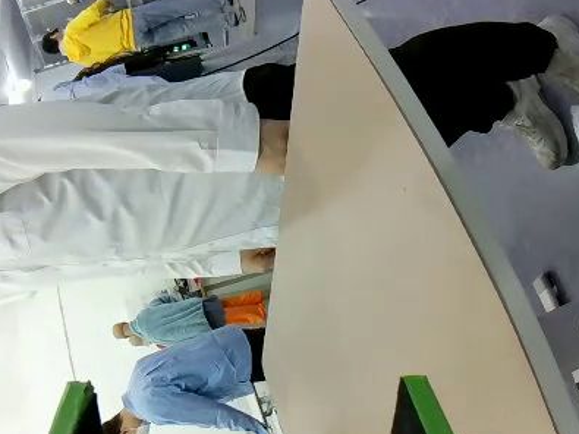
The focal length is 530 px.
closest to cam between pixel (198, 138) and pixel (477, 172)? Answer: pixel (198, 138)
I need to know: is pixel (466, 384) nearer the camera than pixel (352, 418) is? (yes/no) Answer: yes
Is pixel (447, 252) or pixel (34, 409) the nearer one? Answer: pixel (447, 252)
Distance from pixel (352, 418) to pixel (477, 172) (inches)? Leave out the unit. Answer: 45.4
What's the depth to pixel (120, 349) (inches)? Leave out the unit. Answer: 193.4
